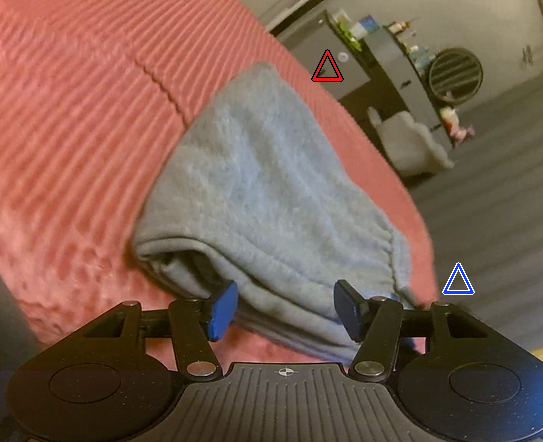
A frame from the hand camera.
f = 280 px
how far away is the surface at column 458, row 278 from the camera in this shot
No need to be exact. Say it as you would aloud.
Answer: one thousand two hundred fifty millimetres
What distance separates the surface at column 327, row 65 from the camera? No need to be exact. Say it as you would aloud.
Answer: one thousand three hundred seventy-one millimetres
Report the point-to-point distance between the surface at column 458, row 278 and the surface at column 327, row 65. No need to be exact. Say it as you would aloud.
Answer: one thousand three hundred thirty-nine millimetres
